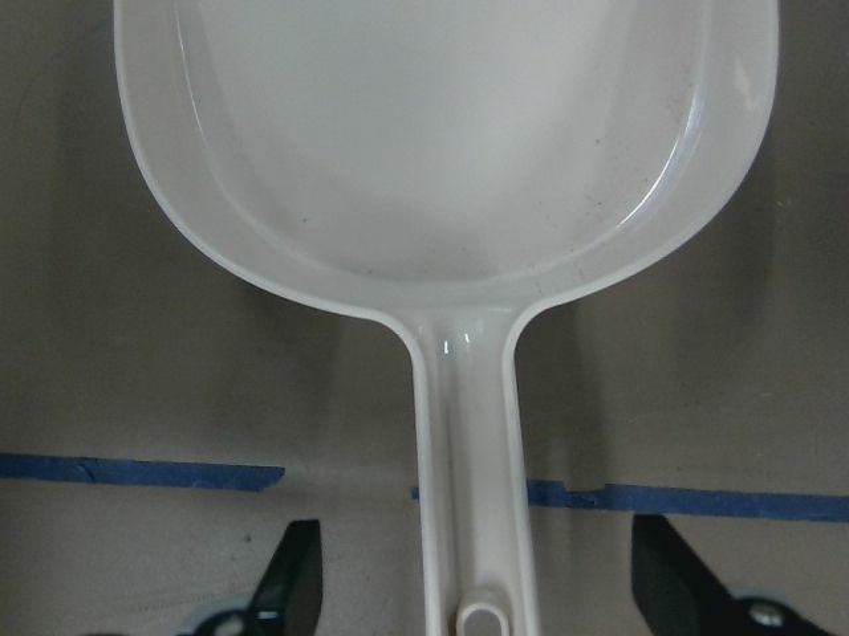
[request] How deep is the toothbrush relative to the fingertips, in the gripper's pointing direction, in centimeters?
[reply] Not in the image.
[request] Locate the handle and estimate the distance from the camera (centimeters).
[reply] (466,439), 17.3 cm
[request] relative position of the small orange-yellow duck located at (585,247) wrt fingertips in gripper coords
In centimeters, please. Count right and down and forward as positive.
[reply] Not in the image.
